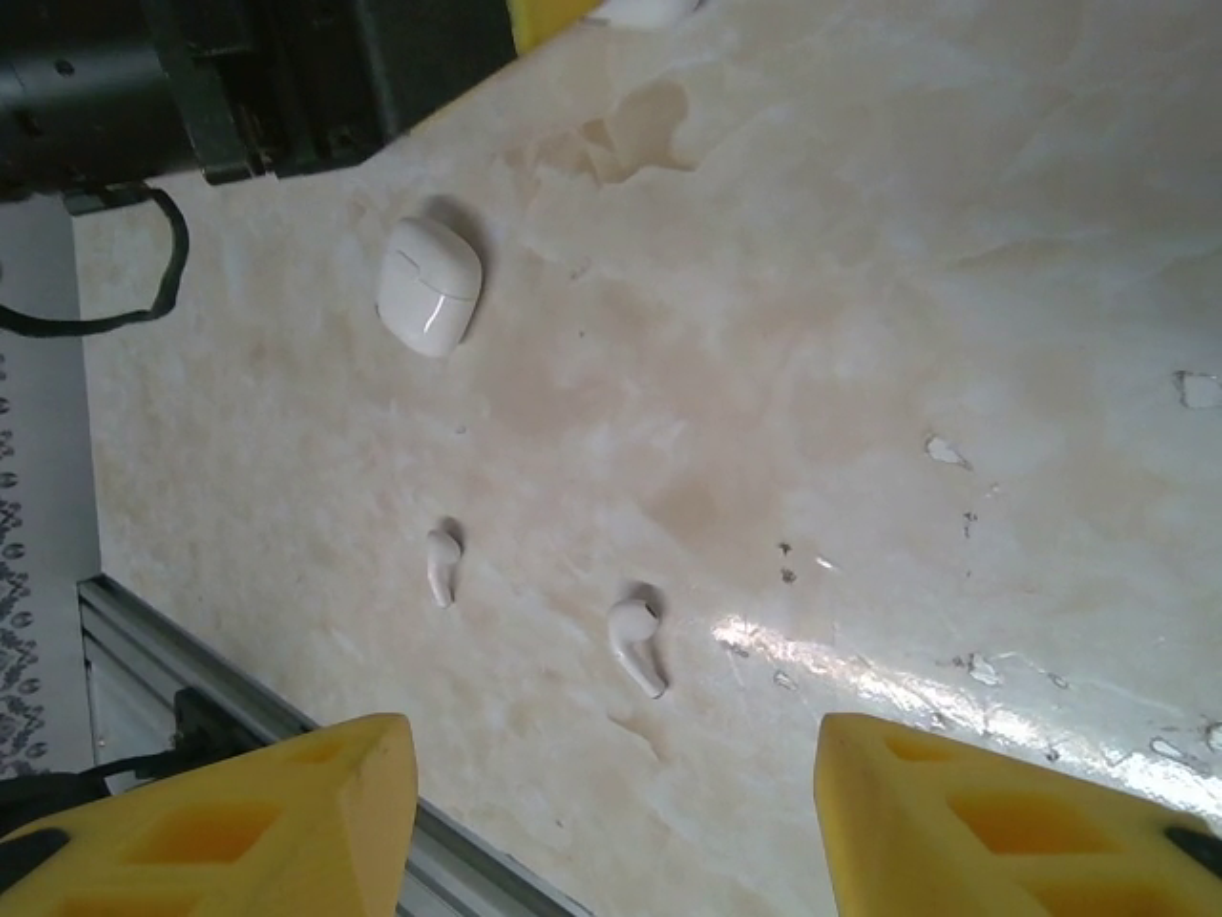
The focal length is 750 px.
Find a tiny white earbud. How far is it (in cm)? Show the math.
Pixel: (631, 621)
Edge pixels: (630, 600), (640, 687)
Size in pixels = √((640 - 630)² + (687 - 600)²) = 88 px
True size ≈ 2.8 cm
Distance from the camera = focal length × true size / size in pixels = 750 × 2.8 / 88 = 23.9 cm
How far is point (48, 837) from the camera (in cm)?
6.3
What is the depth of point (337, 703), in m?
0.385
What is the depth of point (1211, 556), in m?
0.152
